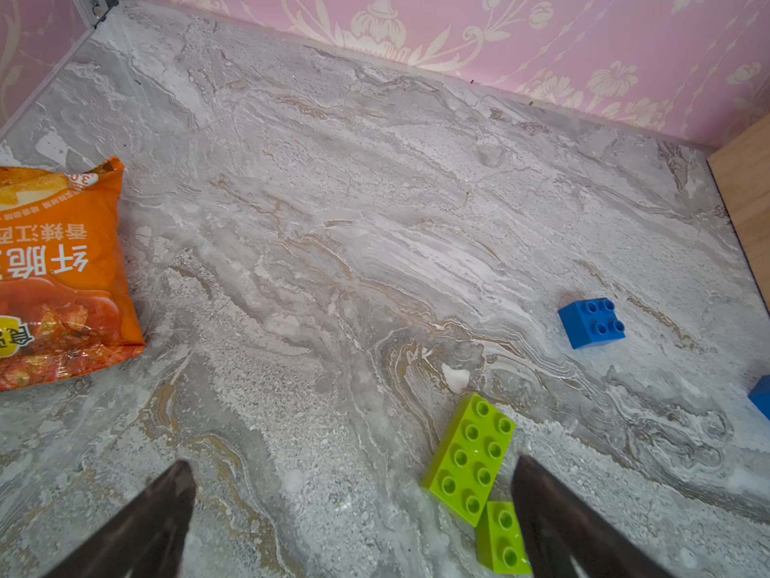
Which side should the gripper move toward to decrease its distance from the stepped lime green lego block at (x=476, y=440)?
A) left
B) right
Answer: B) right
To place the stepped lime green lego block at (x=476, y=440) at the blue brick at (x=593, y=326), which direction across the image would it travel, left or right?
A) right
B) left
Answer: A) right
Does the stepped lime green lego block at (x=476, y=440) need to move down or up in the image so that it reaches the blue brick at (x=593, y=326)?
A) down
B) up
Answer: B) up
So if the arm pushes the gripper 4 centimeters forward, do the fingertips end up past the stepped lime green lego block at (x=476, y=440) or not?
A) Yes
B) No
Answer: B) No
